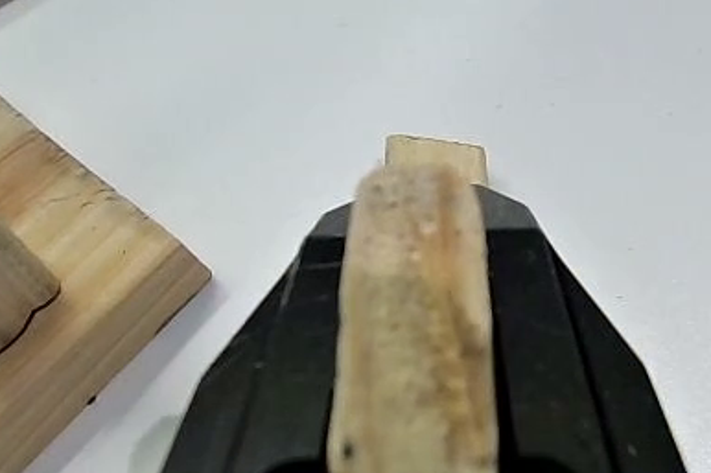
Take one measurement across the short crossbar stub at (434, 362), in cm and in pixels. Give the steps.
True size ≈ 1.7 cm
Edge pixels: (336, 362), (494, 362)
Size in the image = 494 − 336 = 158 px
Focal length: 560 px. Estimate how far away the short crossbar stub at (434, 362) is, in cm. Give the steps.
Distance from the camera = focal length × true size / size in the image = 560 × 1.7 / 158 = 6.0 cm
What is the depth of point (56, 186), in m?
0.172
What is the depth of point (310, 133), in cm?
21.0
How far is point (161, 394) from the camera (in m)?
0.166
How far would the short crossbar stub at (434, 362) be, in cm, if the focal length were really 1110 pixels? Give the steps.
Distance from the camera = focal length × true size / size in the image = 1110 × 1.7 / 158 = 11.9 cm
